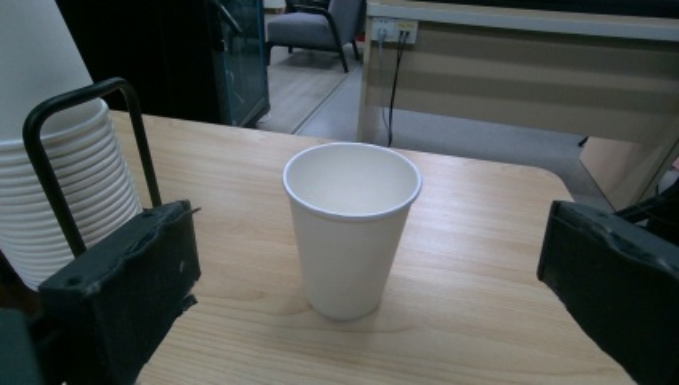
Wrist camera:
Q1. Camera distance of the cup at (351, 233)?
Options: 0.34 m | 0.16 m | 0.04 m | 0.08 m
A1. 0.16 m

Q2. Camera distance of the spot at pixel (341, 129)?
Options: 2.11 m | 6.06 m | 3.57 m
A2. 2.11 m

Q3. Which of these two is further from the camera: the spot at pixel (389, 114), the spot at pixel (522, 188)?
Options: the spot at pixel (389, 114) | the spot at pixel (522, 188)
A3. the spot at pixel (389, 114)

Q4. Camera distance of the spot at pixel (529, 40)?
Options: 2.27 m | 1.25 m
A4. 1.25 m

